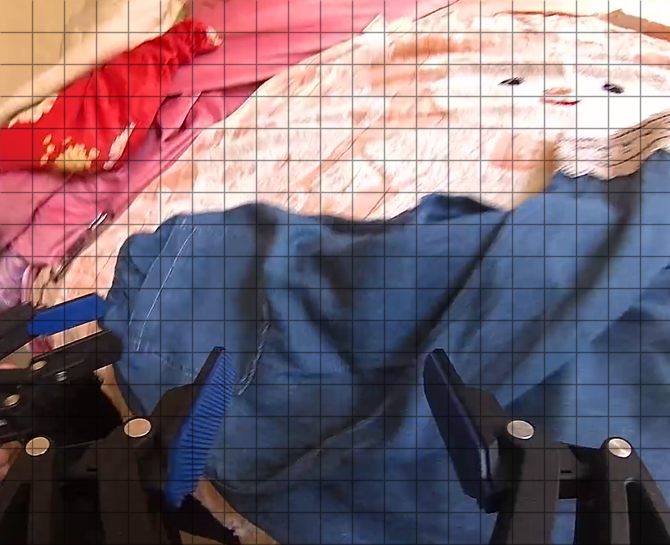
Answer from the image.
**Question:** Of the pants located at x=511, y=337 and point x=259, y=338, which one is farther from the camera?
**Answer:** Point x=259, y=338.

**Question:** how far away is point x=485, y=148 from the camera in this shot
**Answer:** 0.264m.

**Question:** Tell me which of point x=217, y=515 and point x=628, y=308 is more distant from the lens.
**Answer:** Point x=217, y=515.

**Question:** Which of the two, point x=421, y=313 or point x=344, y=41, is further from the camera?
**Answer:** Point x=344, y=41.

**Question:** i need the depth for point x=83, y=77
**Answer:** 0.533m.

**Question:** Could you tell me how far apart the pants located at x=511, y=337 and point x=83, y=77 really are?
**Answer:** 0.818m.

